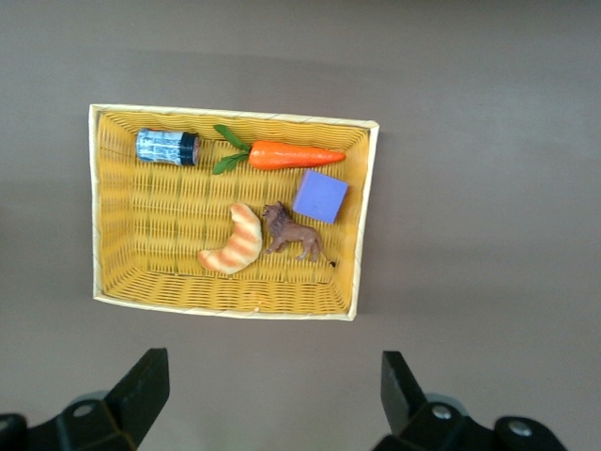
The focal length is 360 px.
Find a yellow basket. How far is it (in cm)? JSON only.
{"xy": [160, 213], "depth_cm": 57.0}
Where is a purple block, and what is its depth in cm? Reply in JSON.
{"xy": [320, 194], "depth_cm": 51.2}
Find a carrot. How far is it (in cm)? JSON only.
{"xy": [268, 155], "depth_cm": 52.8}
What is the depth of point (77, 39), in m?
0.527
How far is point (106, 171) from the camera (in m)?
0.513
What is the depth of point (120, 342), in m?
0.606
